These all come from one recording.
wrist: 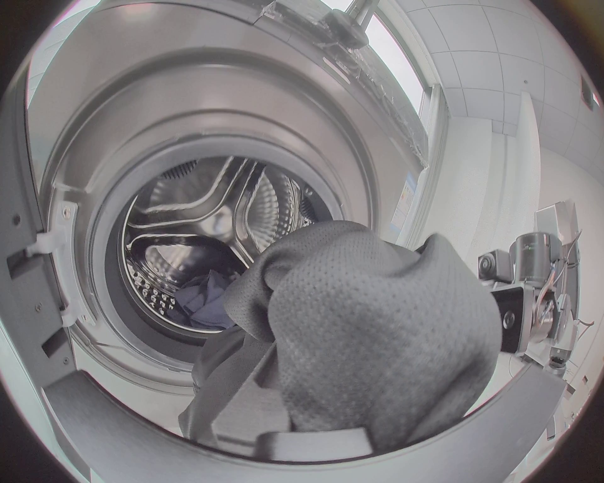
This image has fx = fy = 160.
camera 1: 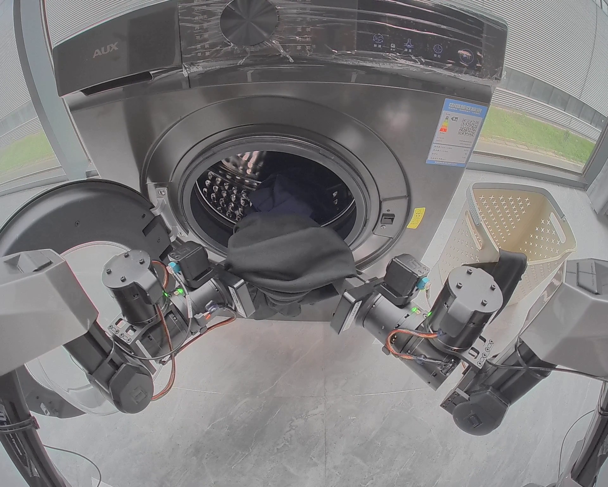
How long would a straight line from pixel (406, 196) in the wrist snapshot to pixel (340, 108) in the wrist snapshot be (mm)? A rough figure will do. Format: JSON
{"result_mm": 211}

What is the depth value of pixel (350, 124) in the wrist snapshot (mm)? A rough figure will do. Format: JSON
{"result_mm": 156}

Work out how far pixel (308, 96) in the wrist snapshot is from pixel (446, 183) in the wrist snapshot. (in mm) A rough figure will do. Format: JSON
{"result_mm": 2589}

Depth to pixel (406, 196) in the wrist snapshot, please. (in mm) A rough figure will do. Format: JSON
{"result_mm": 272}

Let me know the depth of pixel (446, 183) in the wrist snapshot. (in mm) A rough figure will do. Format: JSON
{"result_mm": 1703}

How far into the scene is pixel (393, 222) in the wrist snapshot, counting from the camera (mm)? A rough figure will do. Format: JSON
{"result_mm": 274}

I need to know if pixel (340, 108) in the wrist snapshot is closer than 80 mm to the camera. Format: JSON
{"result": false}

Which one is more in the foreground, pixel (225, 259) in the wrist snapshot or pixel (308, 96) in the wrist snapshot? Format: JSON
{"result": "pixel (308, 96) in the wrist snapshot"}

